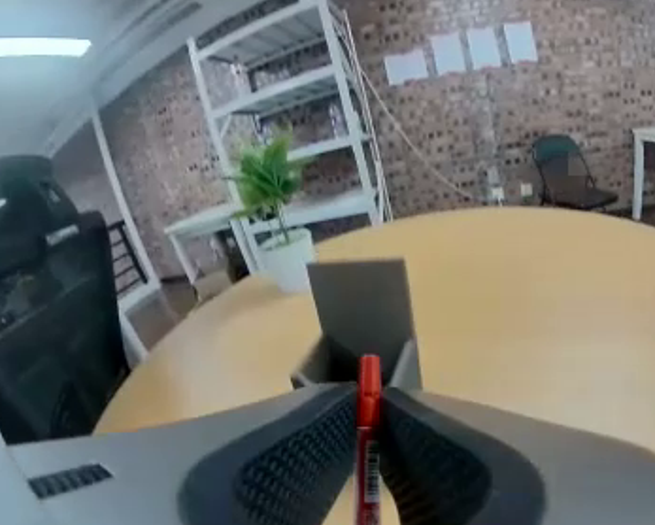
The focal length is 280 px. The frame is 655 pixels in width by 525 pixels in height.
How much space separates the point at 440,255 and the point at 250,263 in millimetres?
1954

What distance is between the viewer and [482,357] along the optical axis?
0.864 ft

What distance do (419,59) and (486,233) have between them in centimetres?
181.9

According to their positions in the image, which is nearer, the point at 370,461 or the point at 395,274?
the point at 370,461

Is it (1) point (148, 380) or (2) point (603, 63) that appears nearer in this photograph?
(1) point (148, 380)

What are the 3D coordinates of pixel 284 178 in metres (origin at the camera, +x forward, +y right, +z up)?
(0.499, -0.080, 0.149)

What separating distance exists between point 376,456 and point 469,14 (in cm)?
242.6

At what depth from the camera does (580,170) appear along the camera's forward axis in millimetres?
1539

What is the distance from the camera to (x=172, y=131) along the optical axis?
8.552 ft

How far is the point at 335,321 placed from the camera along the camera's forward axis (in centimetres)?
22.2

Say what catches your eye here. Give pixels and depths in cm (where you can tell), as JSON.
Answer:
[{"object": "red marker", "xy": [367, 522]}, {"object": "holder", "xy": [359, 308], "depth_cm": 20.5}]

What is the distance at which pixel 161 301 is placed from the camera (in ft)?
9.957

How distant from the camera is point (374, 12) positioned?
5.310 ft

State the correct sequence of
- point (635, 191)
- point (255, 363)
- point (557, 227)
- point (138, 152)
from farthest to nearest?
point (138, 152) > point (635, 191) > point (557, 227) > point (255, 363)

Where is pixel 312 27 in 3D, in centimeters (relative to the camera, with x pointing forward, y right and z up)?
(157.7, -15.6, 156.1)

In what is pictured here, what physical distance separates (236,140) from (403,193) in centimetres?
154.9

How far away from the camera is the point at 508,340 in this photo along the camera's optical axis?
0.268 metres

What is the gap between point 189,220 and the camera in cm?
260.8
